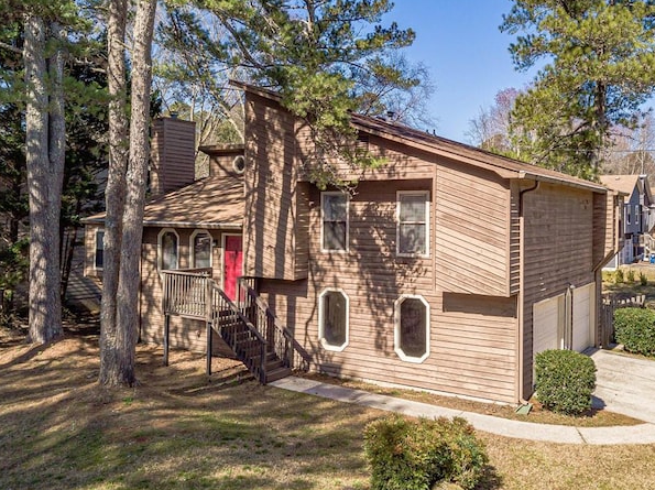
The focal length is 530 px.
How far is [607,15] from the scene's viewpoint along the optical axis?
1744cm

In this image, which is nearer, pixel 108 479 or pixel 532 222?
pixel 108 479

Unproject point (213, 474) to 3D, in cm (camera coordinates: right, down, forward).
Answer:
(-160, 320, 748)

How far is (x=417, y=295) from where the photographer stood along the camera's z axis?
12.2 metres

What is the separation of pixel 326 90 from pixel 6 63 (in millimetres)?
13120

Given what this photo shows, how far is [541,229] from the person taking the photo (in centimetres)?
1241

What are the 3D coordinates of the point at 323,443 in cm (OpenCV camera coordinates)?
(-7, 331, 890)

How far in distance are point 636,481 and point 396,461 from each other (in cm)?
396

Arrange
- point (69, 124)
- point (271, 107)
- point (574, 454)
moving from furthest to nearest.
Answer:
point (69, 124), point (271, 107), point (574, 454)

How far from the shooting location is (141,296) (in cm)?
1701

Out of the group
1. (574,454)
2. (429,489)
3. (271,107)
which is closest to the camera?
(429,489)

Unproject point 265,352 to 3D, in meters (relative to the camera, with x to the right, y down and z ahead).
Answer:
(-1.47, 2.58, 12.75)

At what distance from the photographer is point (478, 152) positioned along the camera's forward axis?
1449 centimetres

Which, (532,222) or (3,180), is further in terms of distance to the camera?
(3,180)

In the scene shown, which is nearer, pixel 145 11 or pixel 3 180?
pixel 145 11

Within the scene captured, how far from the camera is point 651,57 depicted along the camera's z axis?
16947 mm

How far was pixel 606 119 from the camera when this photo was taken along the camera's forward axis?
21873mm

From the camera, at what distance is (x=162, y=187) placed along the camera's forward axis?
19.2 metres

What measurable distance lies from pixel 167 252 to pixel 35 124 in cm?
521

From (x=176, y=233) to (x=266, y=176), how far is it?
434cm

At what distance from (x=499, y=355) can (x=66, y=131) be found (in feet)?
53.3

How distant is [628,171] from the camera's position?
64.6 m

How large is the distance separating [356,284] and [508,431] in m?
4.90
